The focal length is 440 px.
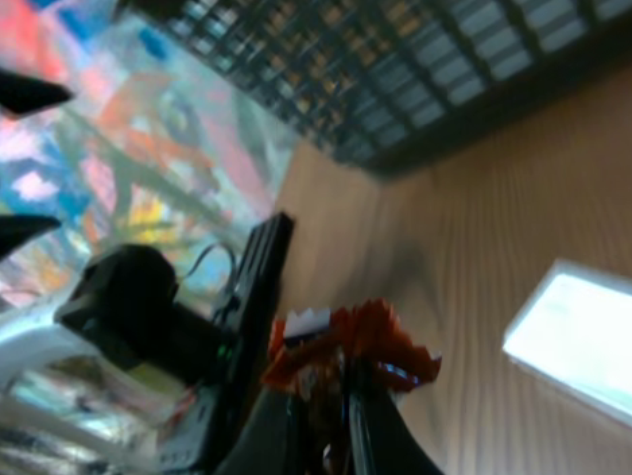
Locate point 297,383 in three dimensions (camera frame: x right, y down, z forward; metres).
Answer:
(-0.004, 0.030, 0.090)

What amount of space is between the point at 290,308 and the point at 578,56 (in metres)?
0.311

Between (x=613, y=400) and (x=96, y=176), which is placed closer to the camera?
(x=613, y=400)

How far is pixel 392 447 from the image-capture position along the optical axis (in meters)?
0.060

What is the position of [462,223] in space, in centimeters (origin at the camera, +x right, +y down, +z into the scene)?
(10.9, -1.1, 32.6)

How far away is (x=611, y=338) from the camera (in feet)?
0.625

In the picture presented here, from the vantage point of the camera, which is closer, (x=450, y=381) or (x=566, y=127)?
(x=450, y=381)

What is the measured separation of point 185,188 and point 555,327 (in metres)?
0.971

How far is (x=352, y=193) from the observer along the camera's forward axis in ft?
1.560

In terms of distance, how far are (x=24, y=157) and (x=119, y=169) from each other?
237mm

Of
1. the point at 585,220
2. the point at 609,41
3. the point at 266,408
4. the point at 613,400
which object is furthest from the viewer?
the point at 609,41

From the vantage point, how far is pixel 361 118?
0.361m

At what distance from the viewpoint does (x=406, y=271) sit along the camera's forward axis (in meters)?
0.341

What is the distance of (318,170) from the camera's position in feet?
1.917

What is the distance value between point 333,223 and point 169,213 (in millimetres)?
787

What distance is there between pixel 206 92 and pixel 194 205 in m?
0.328

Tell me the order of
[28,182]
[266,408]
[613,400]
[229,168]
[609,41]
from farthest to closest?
[28,182] → [229,168] → [609,41] → [613,400] → [266,408]

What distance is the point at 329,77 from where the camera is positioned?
33.5 centimetres

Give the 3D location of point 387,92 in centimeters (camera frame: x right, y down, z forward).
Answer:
(5.5, -11.2, 33.8)

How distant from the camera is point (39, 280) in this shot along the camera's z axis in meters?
1.470

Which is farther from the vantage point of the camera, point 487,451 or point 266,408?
point 487,451

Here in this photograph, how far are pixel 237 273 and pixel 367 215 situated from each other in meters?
0.173

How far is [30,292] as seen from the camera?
1.523 meters
